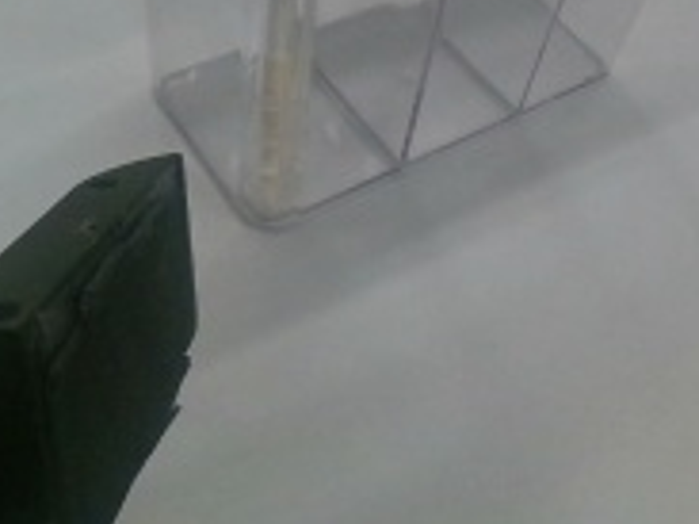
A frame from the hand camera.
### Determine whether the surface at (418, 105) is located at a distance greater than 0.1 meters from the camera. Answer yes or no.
Yes.

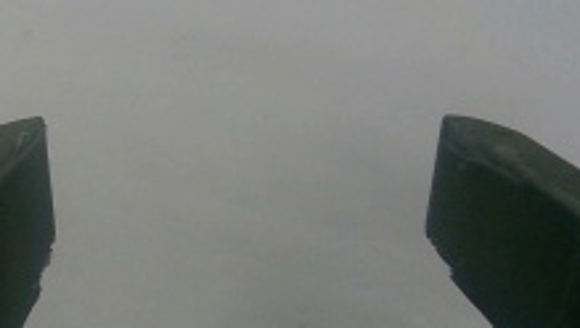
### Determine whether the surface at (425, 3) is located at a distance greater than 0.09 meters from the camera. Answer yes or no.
Yes.

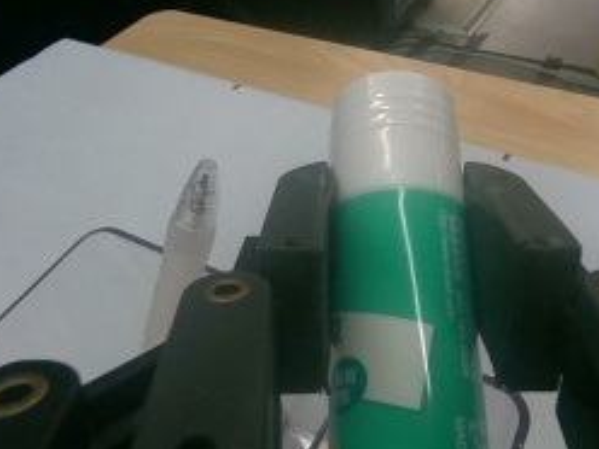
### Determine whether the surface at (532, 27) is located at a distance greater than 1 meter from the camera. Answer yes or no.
Yes.

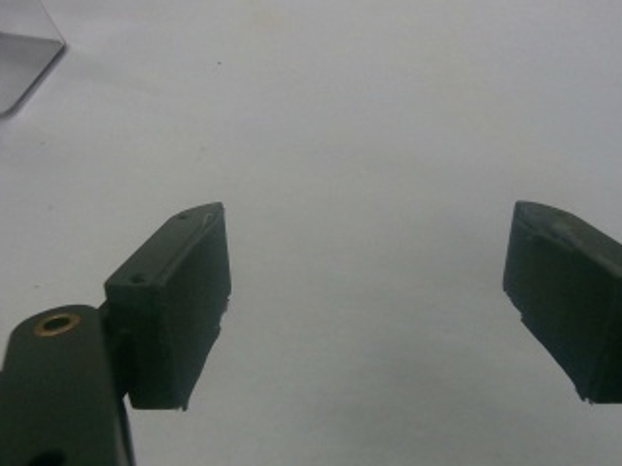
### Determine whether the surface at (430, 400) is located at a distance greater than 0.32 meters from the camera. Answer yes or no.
No.

